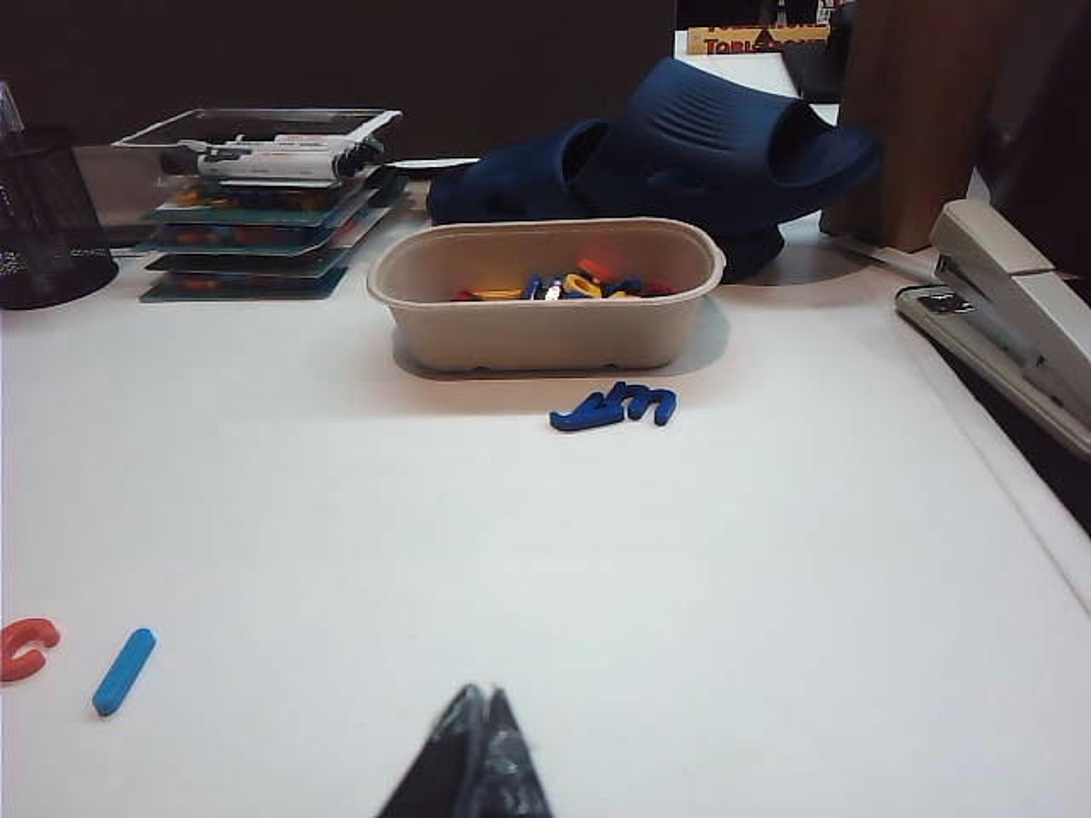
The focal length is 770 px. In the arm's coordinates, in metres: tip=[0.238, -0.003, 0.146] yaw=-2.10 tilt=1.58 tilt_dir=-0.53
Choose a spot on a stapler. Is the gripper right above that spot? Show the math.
Stapler: at (1004, 314)
Where the gripper would land: below the picture
Error right in the picture ~ 0.218 m
Error up in the picture ~ 0.290 m
Picture right, in the arm's axes = (cos(yaw), sin(yaw)) = (cos(-2.10), sin(-2.10)) = (-0.505, -0.863)
Picture up, in the arm's axes = (-sin(yaw), cos(yaw)) = (0.863, -0.505)
Move = error right * picture right + error up * picture up = 0.218 * (-0.505, -0.863) + 0.290 * (0.863, -0.505) = (0.140, -0.335) m
New position = tip + move = (0.238, -0.003) + (0.140, -0.335) = (0.378, -0.338) m
Length of the move = sqrt(0.140**2 + (-0.335)**2) = 0.363 m
Lined up (within 0.02 m)? 0.363 >= 0.02, so no
